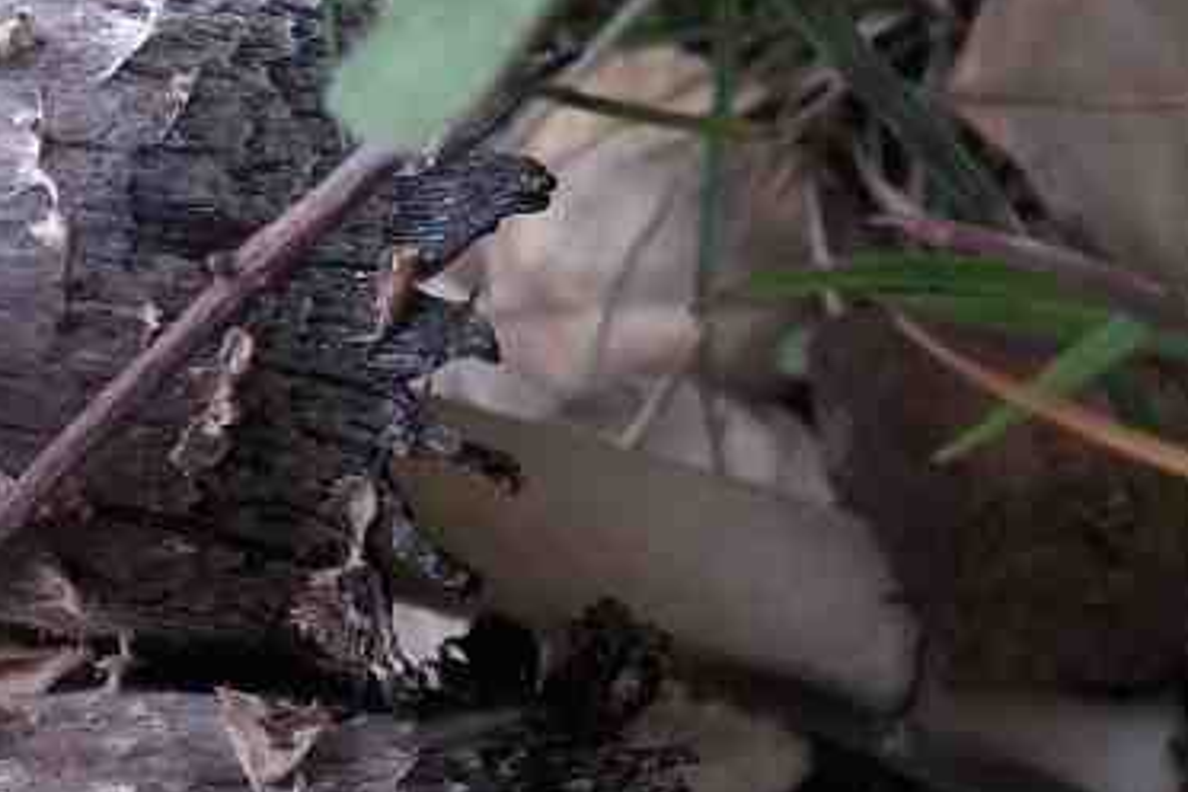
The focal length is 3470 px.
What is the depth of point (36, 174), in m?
0.235
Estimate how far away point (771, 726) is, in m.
0.287
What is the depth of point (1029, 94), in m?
0.263
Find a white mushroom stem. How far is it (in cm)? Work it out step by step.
Pixel: (758, 601)
Opposite edges: (419, 461), (1173, 780)
Size in the image = √((1173 - 419)² + (780 - 461)²) = 819 px
Physical size ≈ 6.6 cm
Depth = focal length · physical size / size in the image = 3470 · 6.6 / 819 = 28.0 cm
